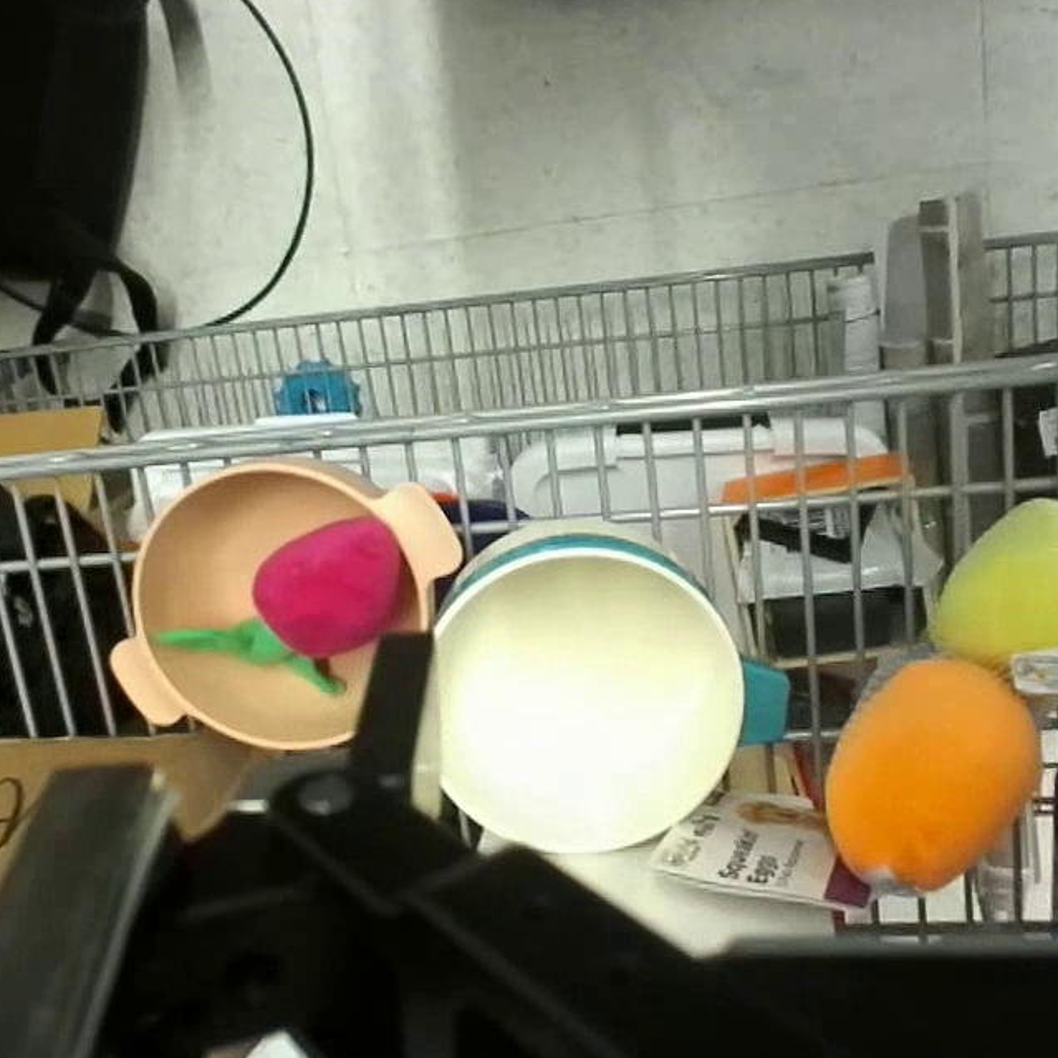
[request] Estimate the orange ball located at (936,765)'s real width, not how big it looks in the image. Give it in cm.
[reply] Approximately 8.1 cm.
